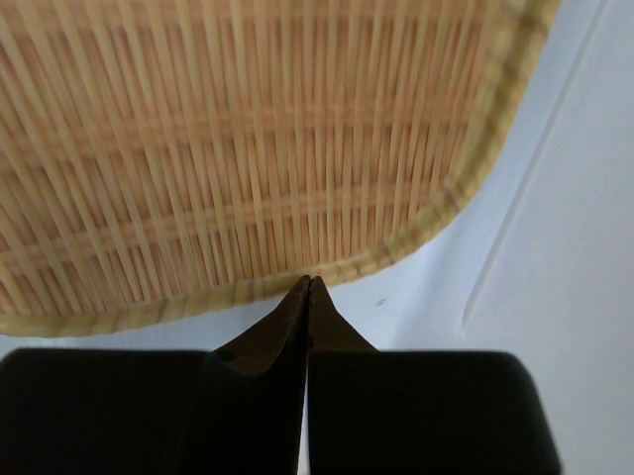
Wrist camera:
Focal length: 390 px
Q: whats closer to the camera the spot at <168, 237> or the spot at <546, 276>
A: The spot at <168, 237>.
Q: Report the depth value at the spot at <516, 141>. [m]
A: 0.175 m.
Q: From this vantage point, how far off is the spot at <387, 235>? [m]
A: 0.158 m.
Q: What depth does the camera see the spot at <33, 300> at? [m]
A: 0.130 m.
Q: Let me know the depth of the spot at <273, 97>. [m]
A: 0.122 m.
Q: distance from the spot at <168, 237> to the spot at <273, 97>? [m]
A: 0.059 m.
Q: quick q: the spot at <50, 325> under 0.3 m from the cam? (Y/N)
A: Y.
